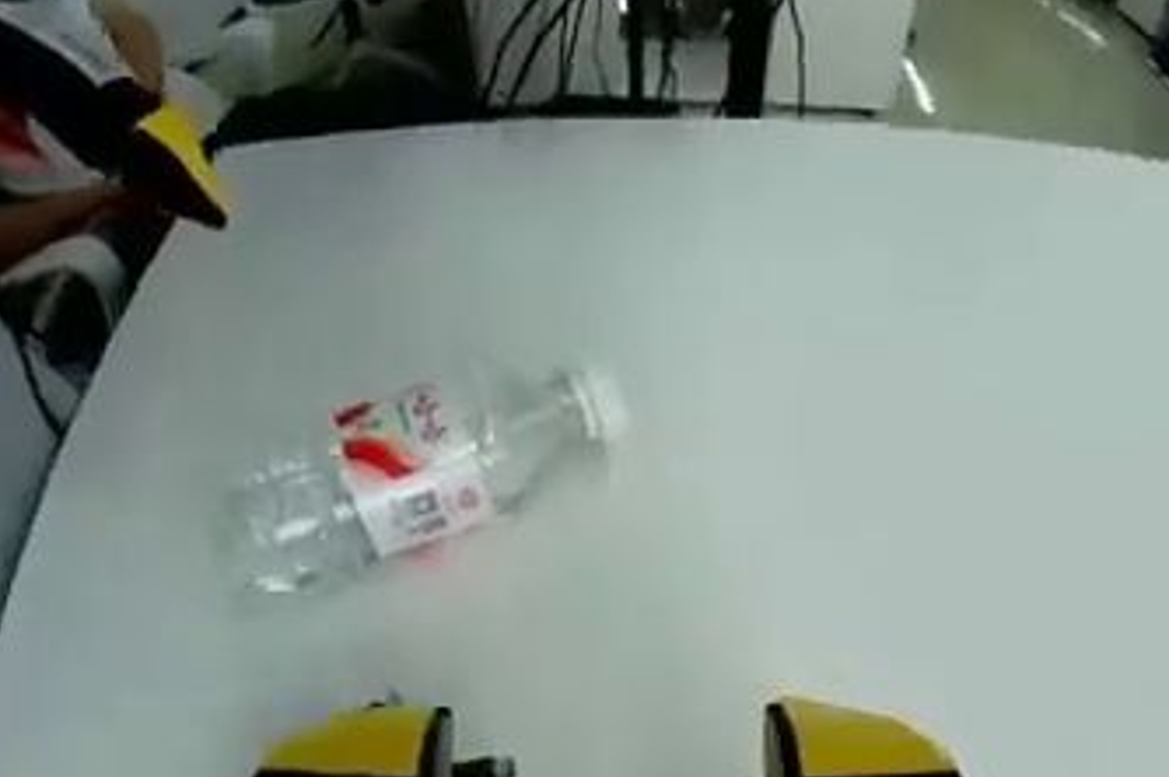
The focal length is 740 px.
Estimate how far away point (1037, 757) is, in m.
0.225
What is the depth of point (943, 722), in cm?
24.0
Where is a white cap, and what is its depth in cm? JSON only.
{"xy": [596, 390], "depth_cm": 30.2}
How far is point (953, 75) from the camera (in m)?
2.272
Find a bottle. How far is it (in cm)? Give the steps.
Pixel: (418, 467)
Opposite edges: (394, 397), (449, 534)
Apparent span = sqrt((449 - 394)^2 + (534 - 397)^2) = 148 px
Real span: about 5.7 cm
Distance = focal length * real span / apparent span = 740 * 5.7 / 148 = 28.5 cm
